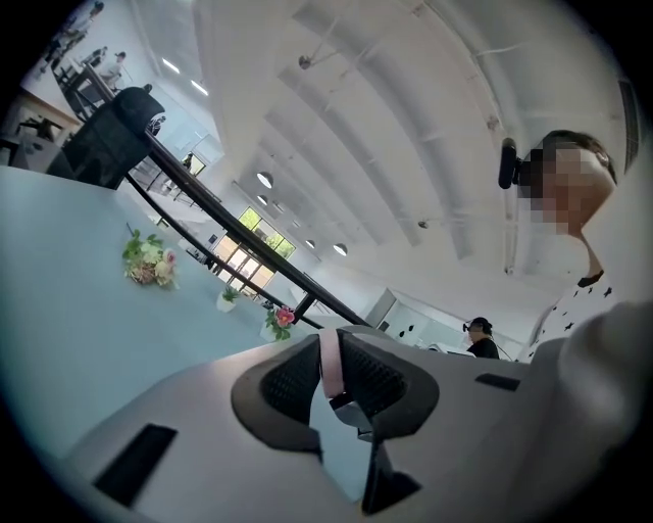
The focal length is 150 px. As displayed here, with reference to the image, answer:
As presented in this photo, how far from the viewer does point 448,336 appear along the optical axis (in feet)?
11.99

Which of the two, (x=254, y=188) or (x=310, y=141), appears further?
(x=254, y=188)

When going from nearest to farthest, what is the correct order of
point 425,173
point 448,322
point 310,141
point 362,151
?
point 425,173 → point 362,151 → point 310,141 → point 448,322

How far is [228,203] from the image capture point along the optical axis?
5.72 metres

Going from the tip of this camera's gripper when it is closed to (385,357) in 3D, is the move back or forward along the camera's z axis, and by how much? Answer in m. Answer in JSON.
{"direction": "back", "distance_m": 0.041}

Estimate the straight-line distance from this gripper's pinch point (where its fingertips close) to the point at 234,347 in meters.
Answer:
0.40

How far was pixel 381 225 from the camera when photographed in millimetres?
4576

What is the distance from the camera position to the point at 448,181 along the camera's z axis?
2121 millimetres

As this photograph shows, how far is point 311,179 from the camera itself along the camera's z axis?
4.59 metres

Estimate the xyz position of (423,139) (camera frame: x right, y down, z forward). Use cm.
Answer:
(147.8, -185.4, 178.9)

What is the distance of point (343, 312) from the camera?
110.6cm

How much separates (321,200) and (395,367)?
5.65m

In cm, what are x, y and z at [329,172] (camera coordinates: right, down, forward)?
(3.4, -243.8, 395.5)

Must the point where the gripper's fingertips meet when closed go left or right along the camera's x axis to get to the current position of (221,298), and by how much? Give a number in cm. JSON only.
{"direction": "left", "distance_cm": 35.3}

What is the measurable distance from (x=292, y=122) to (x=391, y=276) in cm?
511.8

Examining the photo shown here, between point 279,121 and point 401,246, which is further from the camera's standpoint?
point 401,246

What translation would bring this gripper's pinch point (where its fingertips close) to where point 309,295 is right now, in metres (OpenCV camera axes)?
(-0.125, 0.180, 0.871)

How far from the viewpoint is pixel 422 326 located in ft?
14.40

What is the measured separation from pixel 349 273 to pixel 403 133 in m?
5.16

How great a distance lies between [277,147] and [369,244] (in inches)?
187.35

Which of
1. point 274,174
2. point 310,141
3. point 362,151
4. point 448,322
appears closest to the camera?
point 362,151

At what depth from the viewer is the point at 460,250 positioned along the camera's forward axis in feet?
9.84

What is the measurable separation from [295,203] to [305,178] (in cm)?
182.4

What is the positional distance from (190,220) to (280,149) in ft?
12.31

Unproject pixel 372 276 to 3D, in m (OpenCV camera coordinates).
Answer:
(1.534, 0.563, 5.116)

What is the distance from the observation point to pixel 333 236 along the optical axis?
6.93 m

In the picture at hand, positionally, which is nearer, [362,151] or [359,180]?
[362,151]
